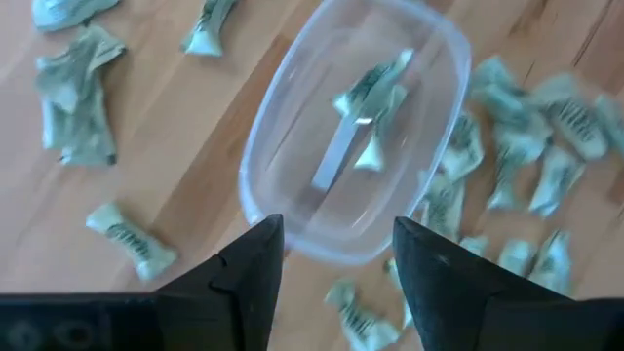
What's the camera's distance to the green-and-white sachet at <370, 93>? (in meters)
I'd say 0.216 m.
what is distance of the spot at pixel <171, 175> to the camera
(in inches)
The camera is 8.4 in from the spot at pixel <171, 175>.
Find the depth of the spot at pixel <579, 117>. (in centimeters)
The camera is 21.3 cm from the spot at pixel <579, 117>.
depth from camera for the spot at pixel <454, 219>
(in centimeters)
About 20.8 cm from the camera.
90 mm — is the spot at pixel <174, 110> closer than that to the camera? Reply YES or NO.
NO
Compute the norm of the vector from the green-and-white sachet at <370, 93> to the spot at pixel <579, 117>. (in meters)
Close to 0.143 m.
